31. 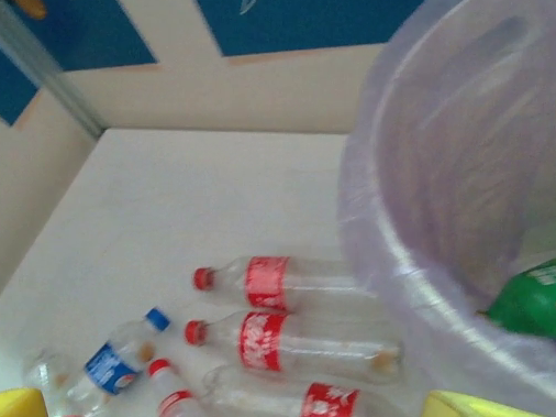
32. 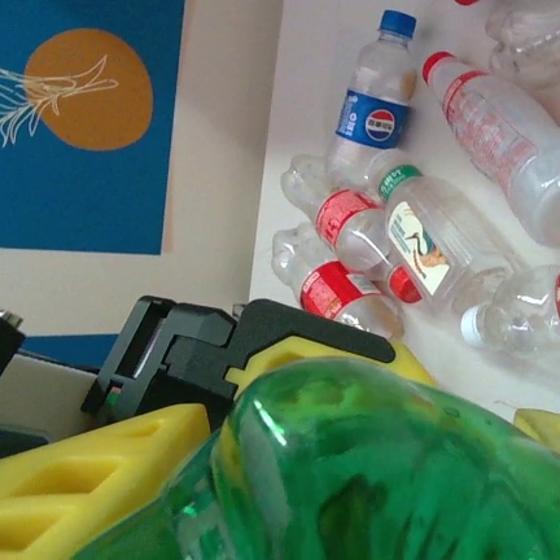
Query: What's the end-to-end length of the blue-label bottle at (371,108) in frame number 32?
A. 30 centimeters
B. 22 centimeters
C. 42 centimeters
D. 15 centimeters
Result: D.
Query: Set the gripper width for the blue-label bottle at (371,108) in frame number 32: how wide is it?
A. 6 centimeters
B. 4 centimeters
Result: A.
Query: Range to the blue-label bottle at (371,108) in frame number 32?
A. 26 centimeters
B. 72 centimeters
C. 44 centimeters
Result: C.
